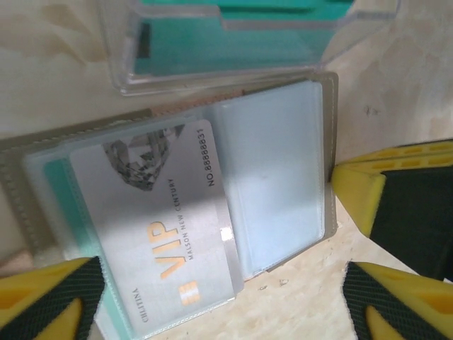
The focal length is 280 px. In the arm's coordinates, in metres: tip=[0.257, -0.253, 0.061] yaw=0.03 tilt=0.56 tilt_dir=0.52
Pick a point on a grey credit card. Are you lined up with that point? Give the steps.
Grey credit card: at (158, 227)
Where the gripper would land: (184, 234)
Gap right in the image ~ -0.012 m
Gap up in the image ~ 0.005 m
Image right, in the arm's axes = (cos(yaw), sin(yaw)) = (cos(0.03), sin(0.03)) = (1.000, 0.030)
Image up, in the arm's axes = (-sin(yaw), cos(yaw)) = (-0.030, 1.000)
Move = gap right * image right + gap up * image up = -0.012 * (1.000, 0.030) + 0.005 * (-0.030, 1.000) = (-0.012, 0.005) m
Goal = tip + move = (0.257, -0.253) + (-0.012, 0.005) = (0.245, -0.248) m
Distance to move = sqrt((-0.012)**2 + 0.005**2) = 0.013 m
Lined up (within 0.02 m)? 0.013 < 0.02, so yes
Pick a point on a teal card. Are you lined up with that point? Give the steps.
Teal card: at (69, 195)
Where the gripper would land: (184, 234)
Gap right in the image ~ -0.044 m
Gap up in the image ~ 0.022 m
Image right, in the arm's axes = (cos(yaw), sin(yaw)) = (cos(0.03), sin(0.03)) = (1.000, 0.030)
Image up, in the arm's axes = (-sin(yaw), cos(yaw)) = (-0.030, 1.000)
Move = gap right * image right + gap up * image up = -0.044 * (1.000, 0.030) + 0.022 * (-0.030, 1.000) = (-0.045, 0.021) m
Goal = tip + move = (0.257, -0.253) + (-0.045, 0.021) = (0.212, -0.232) m
Distance to move = sqrt((-0.045)**2 + 0.021**2) = 0.050 m
Lined up (within 0.02 m)? 0.050 >= 0.02, so no
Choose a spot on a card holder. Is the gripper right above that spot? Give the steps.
Card holder: at (283, 163)
Where the gripper would land: (184, 234)
Gap right in the image ~ 0.054 m
Gap up in the image ~ 0.027 m
Image right, in the arm's axes = (cos(yaw), sin(yaw)) = (cos(0.03), sin(0.03)) = (1.000, 0.030)
Image up, in the arm's axes = (-sin(yaw), cos(yaw)) = (-0.030, 1.000)
Move = gap right * image right + gap up * image up = 0.054 * (1.000, 0.030) + 0.027 * (-0.030, 1.000) = (0.053, 0.029) m
Goal = tip + move = (0.257, -0.253) + (0.053, 0.029) = (0.310, -0.224) m
Distance to move = sqrt(0.053**2 + 0.029**2) = 0.060 m
Lined up (within 0.02 m)? 0.060 >= 0.02, so no
